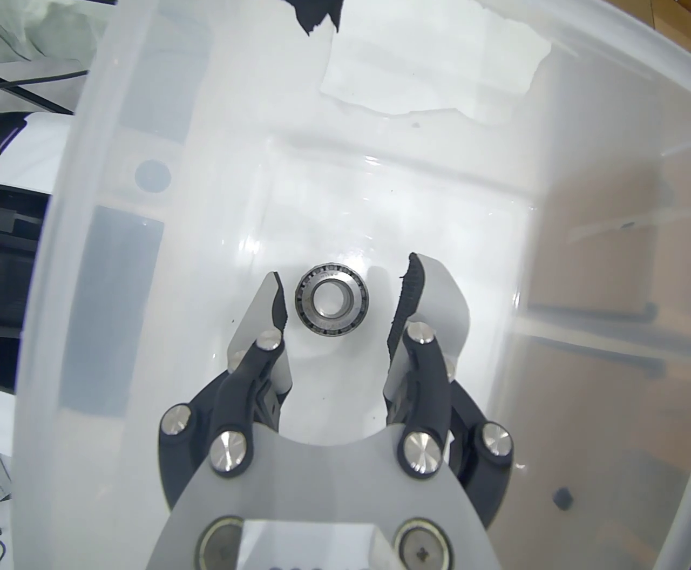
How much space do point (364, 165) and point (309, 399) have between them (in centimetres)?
14.0

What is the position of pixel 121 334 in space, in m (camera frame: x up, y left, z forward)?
(-0.035, 0.121, 0.142)

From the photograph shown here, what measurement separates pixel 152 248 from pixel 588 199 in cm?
23.5

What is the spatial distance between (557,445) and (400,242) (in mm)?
126

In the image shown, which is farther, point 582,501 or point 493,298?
point 493,298

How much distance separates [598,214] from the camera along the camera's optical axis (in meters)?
0.12

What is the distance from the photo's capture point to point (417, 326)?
0.286 feet

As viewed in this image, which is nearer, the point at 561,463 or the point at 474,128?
the point at 561,463

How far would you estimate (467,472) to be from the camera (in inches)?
2.42

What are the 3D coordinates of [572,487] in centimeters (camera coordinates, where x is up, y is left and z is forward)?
(-9.2, -10.2, 9.7)

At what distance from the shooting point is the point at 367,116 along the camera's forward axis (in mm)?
152

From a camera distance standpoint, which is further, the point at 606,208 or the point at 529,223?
the point at 529,223

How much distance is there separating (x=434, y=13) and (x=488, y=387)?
0.24m

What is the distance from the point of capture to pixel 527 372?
0.14 metres

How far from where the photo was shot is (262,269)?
0.15 metres

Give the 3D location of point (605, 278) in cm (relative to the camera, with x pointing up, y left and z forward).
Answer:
(-0.2, -12.3, 10.8)

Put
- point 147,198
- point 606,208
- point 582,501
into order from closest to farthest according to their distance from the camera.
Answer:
1. point 582,501
2. point 606,208
3. point 147,198

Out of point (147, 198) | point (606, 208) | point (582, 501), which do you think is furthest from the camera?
point (147, 198)

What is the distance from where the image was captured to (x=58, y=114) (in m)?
0.37

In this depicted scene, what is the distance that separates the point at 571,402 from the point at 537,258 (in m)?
0.08

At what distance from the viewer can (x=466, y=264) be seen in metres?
0.15

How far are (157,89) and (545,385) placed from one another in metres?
0.27

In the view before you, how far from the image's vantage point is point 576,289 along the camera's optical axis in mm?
121
